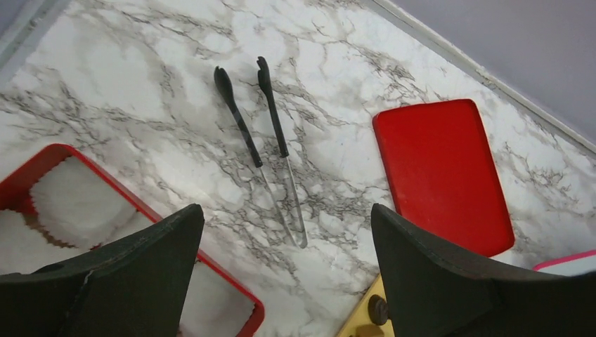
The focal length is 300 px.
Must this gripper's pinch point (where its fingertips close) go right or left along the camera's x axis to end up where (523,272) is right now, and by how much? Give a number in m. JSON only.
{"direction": "right", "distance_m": 0.060}

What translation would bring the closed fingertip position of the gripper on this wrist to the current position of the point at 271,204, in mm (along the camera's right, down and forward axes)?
(-28, 21, 224)

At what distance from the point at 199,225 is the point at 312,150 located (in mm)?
271

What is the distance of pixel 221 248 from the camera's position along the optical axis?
0.34m

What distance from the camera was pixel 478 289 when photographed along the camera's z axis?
61mm

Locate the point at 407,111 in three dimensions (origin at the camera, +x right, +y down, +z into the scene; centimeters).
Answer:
(16.1, -9.3, 46.0)

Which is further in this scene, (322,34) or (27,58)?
(322,34)

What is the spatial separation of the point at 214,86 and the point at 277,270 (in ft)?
0.78

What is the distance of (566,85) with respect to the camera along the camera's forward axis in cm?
52.2

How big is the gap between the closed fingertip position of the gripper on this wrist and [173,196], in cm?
23.2

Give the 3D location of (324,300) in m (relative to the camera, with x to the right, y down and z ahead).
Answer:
(0.029, 0.159, 0.374)

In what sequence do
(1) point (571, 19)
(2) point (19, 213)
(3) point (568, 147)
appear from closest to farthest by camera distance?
(2) point (19, 213)
(1) point (571, 19)
(3) point (568, 147)

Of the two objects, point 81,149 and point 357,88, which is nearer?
point 81,149

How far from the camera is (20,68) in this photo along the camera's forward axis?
1.019ft

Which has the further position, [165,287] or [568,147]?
[568,147]

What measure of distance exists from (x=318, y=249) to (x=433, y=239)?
11.59 inches

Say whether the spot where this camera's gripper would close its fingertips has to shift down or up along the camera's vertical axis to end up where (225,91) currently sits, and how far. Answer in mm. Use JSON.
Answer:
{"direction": "up", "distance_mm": 111}

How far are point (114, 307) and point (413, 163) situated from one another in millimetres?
432

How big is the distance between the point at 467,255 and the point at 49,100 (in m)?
0.40

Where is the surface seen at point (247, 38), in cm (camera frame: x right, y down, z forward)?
(-7.1, -17.6, 39.9)

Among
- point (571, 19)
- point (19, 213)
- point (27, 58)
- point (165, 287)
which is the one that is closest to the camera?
point (165, 287)

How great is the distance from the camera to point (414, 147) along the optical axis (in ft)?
1.49

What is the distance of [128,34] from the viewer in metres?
0.35

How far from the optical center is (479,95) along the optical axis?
524 mm

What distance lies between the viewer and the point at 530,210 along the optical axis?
1.702 feet

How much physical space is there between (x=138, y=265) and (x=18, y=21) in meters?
0.42

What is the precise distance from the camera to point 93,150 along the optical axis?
0.32 meters
